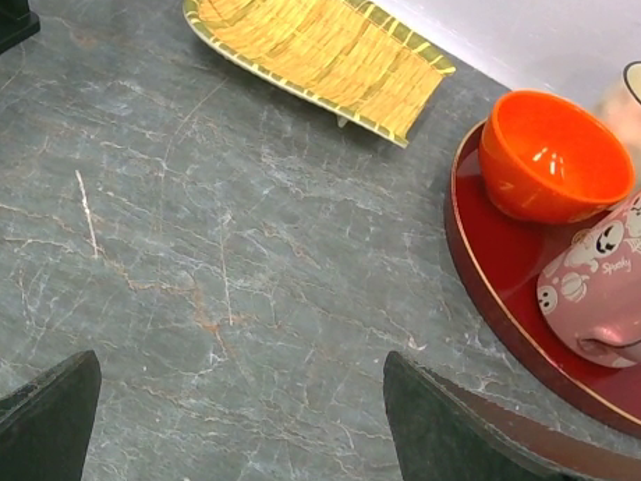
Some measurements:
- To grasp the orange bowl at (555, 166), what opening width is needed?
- It measures about 111 millimetres.
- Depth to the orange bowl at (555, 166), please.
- About 418 millimetres from the camera.
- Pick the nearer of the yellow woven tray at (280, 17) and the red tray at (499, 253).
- The closer one is the red tray.
